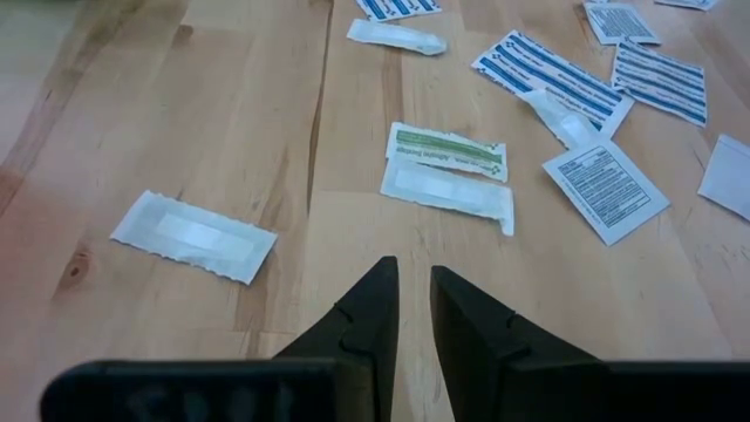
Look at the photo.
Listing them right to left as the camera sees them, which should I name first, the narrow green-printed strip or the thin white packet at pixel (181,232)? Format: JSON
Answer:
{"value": "the narrow green-printed strip"}
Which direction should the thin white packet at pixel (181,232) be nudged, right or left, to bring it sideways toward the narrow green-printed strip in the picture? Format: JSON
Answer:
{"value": "right"}
